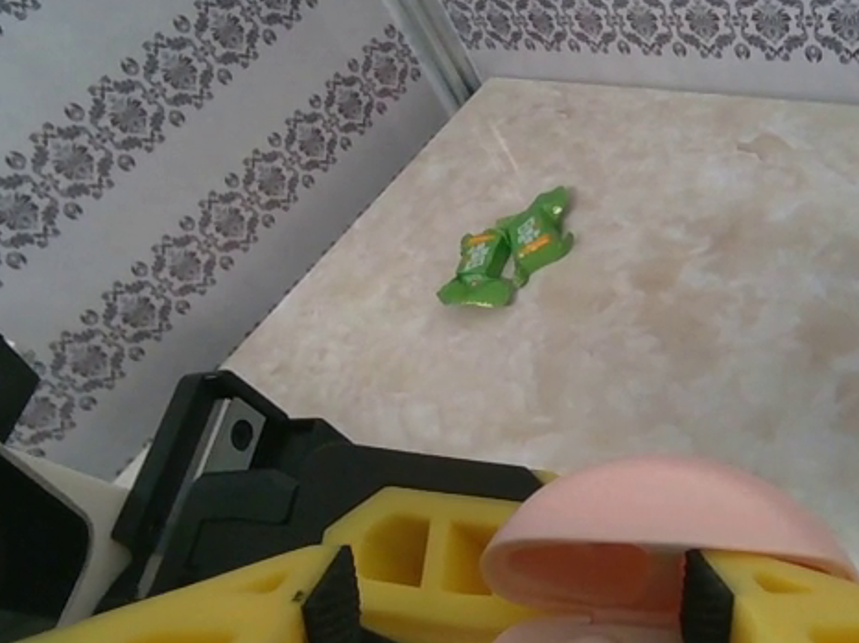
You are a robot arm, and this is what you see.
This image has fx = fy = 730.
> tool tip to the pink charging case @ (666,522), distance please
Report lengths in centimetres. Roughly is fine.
approx. 2 cm
